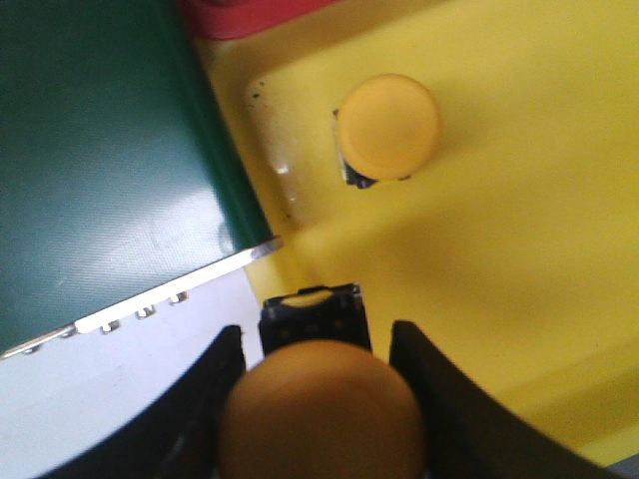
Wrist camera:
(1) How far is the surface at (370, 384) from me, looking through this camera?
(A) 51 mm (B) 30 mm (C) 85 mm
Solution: C
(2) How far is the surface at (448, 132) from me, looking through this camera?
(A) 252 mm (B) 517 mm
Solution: A
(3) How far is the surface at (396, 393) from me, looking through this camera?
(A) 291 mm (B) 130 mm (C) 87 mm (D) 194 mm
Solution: C
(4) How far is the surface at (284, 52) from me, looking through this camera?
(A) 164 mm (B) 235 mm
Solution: B
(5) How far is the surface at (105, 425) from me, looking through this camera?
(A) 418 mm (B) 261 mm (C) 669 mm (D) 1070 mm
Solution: B
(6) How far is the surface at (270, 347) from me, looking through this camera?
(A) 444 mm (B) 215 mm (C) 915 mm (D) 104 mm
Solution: D
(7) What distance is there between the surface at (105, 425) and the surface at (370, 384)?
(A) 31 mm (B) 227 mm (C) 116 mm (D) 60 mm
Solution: B
